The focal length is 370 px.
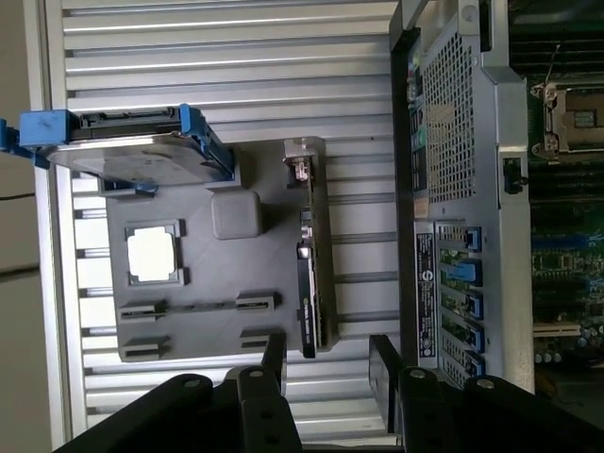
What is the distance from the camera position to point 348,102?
1.208 ft

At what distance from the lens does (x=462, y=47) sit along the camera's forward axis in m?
0.23

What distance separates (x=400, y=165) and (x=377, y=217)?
55 millimetres

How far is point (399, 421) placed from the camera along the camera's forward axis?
0.10 m

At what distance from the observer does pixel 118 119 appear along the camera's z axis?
0.21 meters

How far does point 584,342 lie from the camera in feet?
1.13

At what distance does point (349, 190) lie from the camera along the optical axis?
369mm

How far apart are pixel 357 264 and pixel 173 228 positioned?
0.593 ft

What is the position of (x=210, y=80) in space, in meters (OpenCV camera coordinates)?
(-0.091, -0.148, 0.368)

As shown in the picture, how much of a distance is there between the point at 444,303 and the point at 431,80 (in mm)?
190

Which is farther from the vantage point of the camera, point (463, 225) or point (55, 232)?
point (55, 232)

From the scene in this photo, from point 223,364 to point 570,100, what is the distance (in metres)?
0.42

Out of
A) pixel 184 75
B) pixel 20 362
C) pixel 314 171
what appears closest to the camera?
pixel 314 171

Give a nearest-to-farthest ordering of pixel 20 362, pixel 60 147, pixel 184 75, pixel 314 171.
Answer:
pixel 60 147, pixel 314 171, pixel 184 75, pixel 20 362

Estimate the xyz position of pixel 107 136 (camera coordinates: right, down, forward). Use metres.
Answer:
(-0.113, -0.054, 0.214)

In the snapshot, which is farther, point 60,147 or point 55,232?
point 55,232

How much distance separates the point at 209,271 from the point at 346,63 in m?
0.24

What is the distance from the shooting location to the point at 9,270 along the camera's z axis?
53.6 centimetres

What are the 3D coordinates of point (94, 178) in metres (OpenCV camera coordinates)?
(-0.206, -0.051, 0.367)

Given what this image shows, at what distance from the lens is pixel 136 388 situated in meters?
0.37

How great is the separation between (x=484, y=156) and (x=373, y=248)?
172mm

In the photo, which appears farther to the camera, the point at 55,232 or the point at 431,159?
the point at 55,232

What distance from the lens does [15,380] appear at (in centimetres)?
123.2
